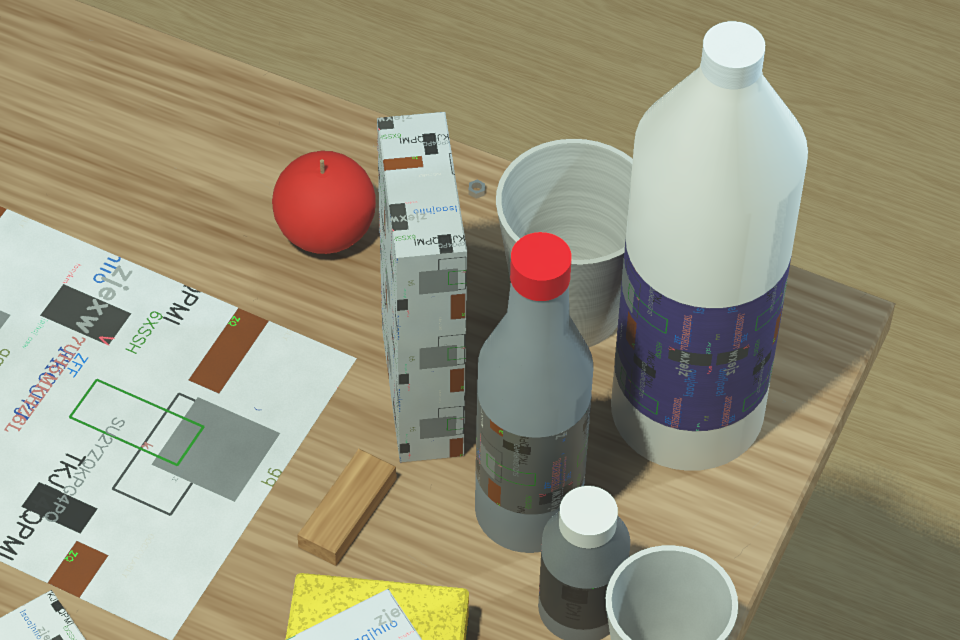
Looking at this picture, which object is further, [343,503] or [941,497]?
[941,497]

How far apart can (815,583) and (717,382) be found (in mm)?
1133

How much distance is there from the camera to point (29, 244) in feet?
5.553

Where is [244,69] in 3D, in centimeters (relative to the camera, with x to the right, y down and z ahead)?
(-14.7, -15.6, 177.6)

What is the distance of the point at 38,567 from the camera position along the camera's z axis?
1562 millimetres

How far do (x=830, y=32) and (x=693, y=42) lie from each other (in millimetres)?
148

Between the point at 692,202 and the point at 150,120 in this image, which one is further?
the point at 150,120

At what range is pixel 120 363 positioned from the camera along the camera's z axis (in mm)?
1643

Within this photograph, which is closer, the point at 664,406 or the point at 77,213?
the point at 664,406

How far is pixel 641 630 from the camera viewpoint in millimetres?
1522

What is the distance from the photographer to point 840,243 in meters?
2.868

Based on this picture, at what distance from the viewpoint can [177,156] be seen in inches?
68.27

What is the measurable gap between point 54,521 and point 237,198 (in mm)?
247

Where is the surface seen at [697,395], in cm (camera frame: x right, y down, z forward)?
(11.8, 4.1, 154.4)

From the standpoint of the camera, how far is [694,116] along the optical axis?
1401 millimetres

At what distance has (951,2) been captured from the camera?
10.049ft

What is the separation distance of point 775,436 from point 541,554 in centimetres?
18.7
